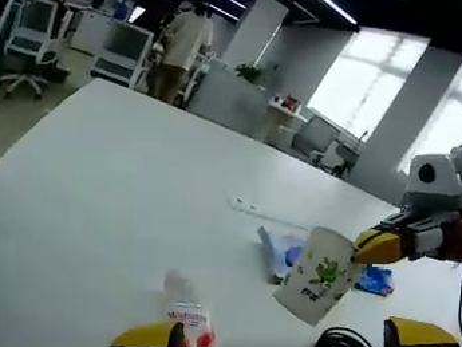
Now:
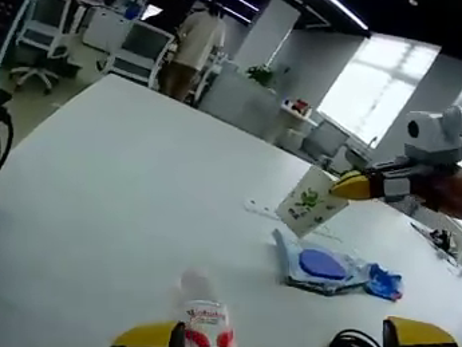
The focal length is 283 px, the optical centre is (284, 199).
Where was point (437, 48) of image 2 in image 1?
[426, 41]
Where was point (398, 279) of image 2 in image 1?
[388, 273]
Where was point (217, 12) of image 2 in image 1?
[204, 11]
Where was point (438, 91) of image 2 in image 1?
[428, 83]
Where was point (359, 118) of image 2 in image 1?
[349, 112]
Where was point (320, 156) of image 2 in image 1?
[311, 152]
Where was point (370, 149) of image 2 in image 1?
[361, 143]
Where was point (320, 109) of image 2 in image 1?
[310, 105]
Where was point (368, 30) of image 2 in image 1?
[357, 24]
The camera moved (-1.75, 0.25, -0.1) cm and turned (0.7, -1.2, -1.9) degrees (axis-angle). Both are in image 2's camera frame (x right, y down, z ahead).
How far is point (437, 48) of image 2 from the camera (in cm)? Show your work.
Same point in image 1: (426, 41)
Lens distortion: too large to triangulate
Estimated depth ≈ 302.4 cm
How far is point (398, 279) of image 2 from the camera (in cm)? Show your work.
Same point in image 1: (388, 273)
Lens distortion: too large to triangulate
Estimated depth ≈ 64.0 cm
